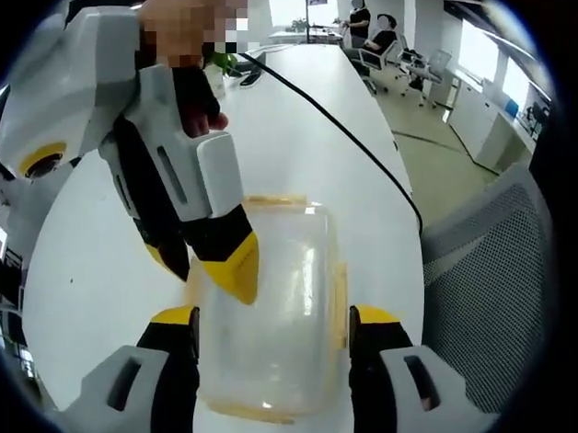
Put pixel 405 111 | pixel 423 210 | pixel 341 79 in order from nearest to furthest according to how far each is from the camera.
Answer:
1. pixel 341 79
2. pixel 423 210
3. pixel 405 111

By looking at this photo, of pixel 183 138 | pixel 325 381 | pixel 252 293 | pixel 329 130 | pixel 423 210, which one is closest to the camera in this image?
pixel 183 138

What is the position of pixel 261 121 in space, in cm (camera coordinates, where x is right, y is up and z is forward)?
(-5.5, 19.5, 36.7)

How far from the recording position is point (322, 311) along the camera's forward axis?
177 mm

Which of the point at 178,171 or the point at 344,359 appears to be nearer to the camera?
the point at 178,171

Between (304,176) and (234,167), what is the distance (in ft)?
0.675

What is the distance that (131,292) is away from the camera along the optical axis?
19.0cm

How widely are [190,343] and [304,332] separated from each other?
0.433 ft

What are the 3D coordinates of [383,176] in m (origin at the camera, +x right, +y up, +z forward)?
(0.143, 0.060, 0.267)

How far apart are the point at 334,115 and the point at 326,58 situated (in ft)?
2.113

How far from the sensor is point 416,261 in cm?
19.5

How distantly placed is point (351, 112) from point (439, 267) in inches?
13.76

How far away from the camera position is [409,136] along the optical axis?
156.9 centimetres

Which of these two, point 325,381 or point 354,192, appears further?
point 354,192

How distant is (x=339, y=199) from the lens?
249 mm

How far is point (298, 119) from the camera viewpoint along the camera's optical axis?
36.2cm

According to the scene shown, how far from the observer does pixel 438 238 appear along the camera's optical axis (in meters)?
0.200

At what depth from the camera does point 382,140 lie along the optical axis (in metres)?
0.317

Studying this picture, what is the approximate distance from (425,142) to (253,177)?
2030 mm

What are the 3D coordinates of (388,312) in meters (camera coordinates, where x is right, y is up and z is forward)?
(0.107, -0.101, 0.169)

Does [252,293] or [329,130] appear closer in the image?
[252,293]

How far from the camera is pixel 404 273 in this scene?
18.9 cm

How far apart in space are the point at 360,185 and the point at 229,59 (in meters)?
0.506
